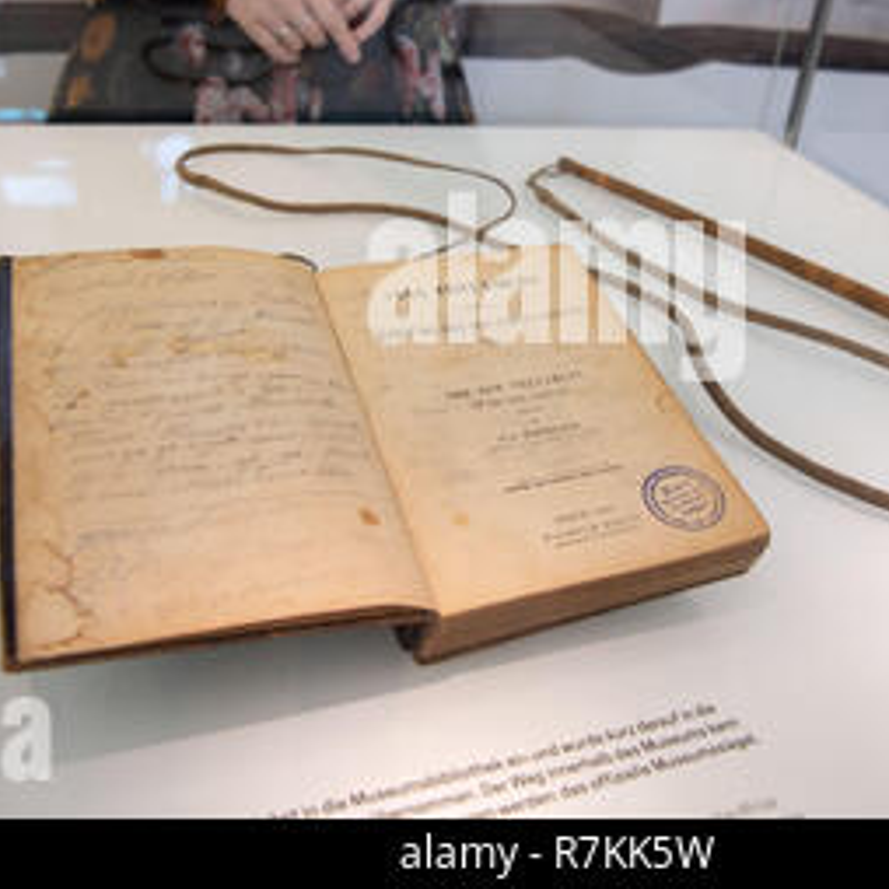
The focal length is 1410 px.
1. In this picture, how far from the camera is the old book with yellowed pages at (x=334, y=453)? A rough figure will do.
21 inches or so.
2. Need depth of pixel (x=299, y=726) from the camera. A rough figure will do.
About 19 inches.
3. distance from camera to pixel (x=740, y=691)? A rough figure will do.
The camera is 21 inches from pixel (x=740, y=691).
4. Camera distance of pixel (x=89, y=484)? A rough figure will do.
About 19 inches.
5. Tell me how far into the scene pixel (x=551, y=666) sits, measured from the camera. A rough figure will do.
21 inches.
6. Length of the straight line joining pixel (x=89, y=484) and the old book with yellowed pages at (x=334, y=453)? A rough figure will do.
About 3 inches.
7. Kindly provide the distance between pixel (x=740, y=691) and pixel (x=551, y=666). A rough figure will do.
I'd say 3 inches.
